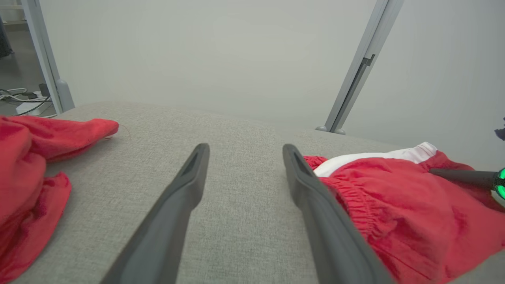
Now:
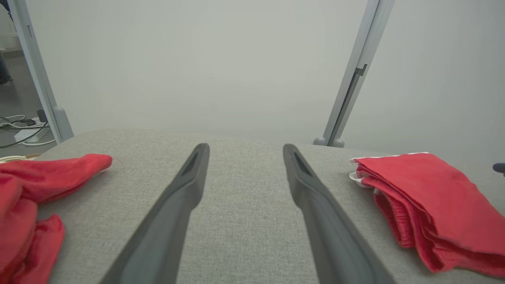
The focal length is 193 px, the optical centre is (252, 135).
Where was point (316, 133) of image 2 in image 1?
[318, 122]
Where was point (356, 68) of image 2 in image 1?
[364, 58]
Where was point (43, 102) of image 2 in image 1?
[46, 74]
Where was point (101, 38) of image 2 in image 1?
[107, 11]
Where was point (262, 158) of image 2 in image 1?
[265, 137]
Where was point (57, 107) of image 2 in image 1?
[60, 80]
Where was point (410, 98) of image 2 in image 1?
[414, 92]
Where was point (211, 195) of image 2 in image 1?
[215, 166]
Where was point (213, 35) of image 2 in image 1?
[221, 14]
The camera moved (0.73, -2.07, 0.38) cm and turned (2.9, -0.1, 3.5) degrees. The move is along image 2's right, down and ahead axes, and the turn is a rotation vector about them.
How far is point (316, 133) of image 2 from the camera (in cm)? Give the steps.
In image 1: (318, 122)
Lens distortion: small
With the camera's turn undone = (318, 122) rotated by (-2.9, 0.1, -3.5) degrees = (318, 128)
Parallax in y = 128 - 133 = -5 px, too small to triangulate
Estimated depth ≈ 69.8 cm
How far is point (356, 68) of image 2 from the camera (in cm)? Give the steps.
In image 1: (364, 58)
Lens distortion: small
With the camera's turn undone = (364, 58) rotated by (-2.9, 0.1, -3.5) degrees = (358, 63)
Parallax in y = 63 - 68 = -5 px, too small to triangulate
Estimated depth ≈ 59.9 cm
